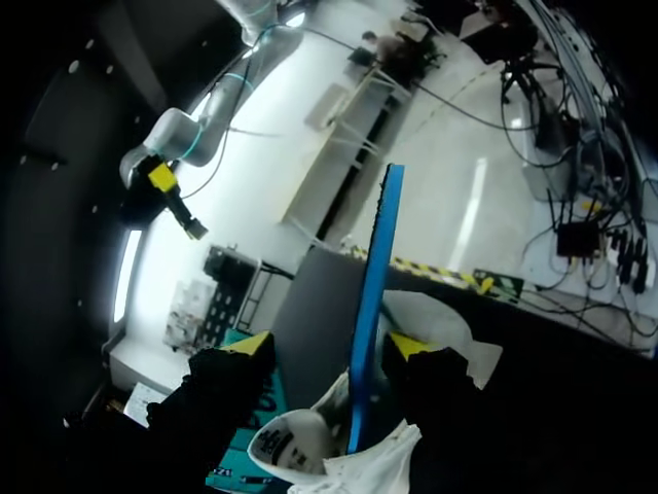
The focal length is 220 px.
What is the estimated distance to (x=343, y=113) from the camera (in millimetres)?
2446

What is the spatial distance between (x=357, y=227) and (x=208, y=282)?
2084 mm

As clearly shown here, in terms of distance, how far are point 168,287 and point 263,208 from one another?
5.999ft

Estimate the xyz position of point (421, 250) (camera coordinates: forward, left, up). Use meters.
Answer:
(1.346, -0.599, 0.013)

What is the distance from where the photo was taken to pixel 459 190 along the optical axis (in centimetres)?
121.9

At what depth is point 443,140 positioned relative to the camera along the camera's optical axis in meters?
1.566

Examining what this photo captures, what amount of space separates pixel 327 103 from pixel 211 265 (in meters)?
2.875

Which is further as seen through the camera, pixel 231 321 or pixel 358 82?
pixel 358 82

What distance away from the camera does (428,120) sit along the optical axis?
1937 mm

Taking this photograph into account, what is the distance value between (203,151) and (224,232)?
2.465m

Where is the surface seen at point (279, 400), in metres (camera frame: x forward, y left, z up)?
(0.390, 0.113, -0.327)

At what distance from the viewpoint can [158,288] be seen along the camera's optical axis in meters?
2.409

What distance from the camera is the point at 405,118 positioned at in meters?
2.467

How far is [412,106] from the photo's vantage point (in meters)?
2.422

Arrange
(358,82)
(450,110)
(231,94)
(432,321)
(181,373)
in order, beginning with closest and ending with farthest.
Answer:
(432,321), (231,94), (450,110), (181,373), (358,82)

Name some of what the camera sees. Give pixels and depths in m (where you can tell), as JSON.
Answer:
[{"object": "insole", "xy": [372, 298], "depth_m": 0.088}, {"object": "shoe", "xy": [350, 468]}]

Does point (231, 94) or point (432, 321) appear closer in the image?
point (432, 321)

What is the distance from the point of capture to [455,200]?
3.988ft
